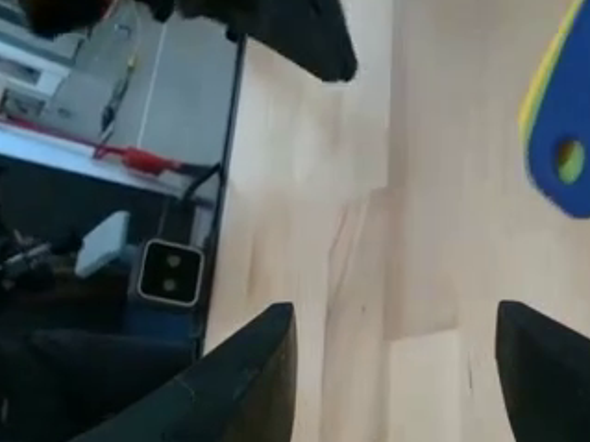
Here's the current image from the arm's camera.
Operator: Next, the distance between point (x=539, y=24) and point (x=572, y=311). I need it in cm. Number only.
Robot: 12.1
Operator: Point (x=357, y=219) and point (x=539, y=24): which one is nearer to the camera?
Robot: point (x=539, y=24)
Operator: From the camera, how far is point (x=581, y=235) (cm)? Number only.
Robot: 19.6
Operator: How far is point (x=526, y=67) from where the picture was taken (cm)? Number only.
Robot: 23.8
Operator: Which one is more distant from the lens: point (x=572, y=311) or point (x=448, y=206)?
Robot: point (x=448, y=206)
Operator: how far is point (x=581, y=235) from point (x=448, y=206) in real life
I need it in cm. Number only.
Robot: 6.8
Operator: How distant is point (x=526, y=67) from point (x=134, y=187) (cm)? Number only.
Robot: 271.3
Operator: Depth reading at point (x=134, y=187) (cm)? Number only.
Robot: 281.8
